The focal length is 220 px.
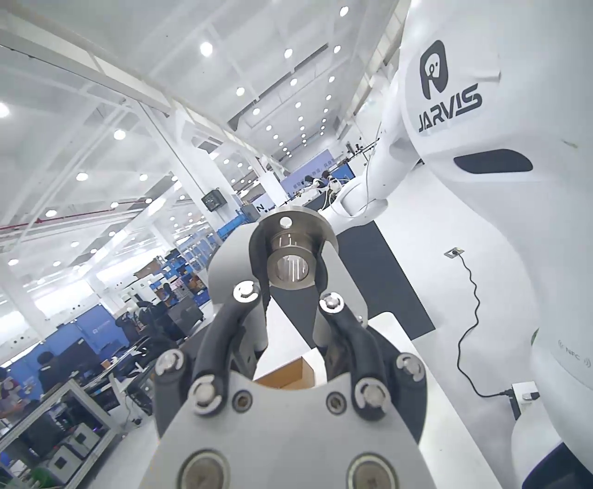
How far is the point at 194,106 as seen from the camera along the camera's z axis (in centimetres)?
491.0

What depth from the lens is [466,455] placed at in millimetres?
303

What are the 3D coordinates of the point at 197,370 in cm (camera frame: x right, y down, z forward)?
(-2.8, 3.7, 6.6)

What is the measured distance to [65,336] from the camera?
14.178 feet

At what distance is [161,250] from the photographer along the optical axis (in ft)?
22.420

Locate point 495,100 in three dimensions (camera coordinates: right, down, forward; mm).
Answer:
(110, -79, 108)

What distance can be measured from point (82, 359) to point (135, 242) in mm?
5005

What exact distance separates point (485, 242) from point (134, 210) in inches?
302.76

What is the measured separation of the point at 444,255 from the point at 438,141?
2.178 metres

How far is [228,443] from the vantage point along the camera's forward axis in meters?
0.052

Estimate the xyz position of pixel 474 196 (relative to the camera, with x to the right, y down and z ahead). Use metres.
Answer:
(0.178, -0.049, 0.205)

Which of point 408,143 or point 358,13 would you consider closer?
point 408,143

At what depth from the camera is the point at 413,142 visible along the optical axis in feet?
0.699

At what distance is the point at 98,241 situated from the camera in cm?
617.5

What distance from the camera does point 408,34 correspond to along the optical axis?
0.532 ft

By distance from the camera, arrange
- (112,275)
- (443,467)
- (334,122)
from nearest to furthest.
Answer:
1. (443,467)
2. (112,275)
3. (334,122)

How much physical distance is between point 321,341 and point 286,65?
6.708 metres

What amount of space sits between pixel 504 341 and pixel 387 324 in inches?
35.03

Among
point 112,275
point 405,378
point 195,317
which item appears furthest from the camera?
point 112,275

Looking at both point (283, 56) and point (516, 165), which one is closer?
point (516, 165)

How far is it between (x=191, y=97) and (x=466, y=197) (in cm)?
593.9

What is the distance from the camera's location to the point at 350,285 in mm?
101
